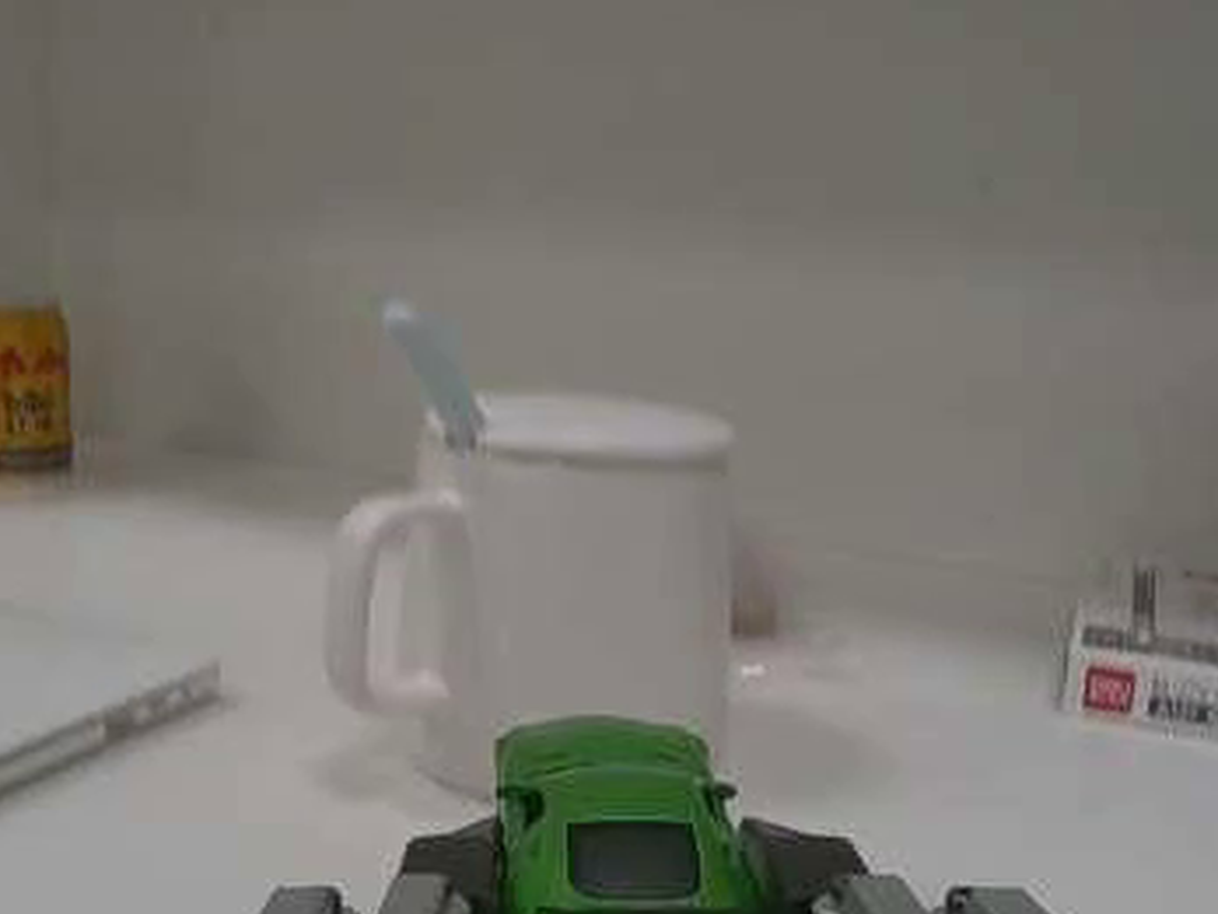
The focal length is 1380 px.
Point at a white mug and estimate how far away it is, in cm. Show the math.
Location: (568, 541)
Edge pixels: (330, 595), (729, 595)
Size in pixels = 729 - 330 = 399 px
Real size ≈ 10.4 cm
Depth = focal length × real size / size in pixels = 1380 × 10.4 / 399 = 36.0 cm
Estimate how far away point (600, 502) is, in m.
0.336
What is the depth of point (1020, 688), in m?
0.469
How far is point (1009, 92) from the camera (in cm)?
58.5
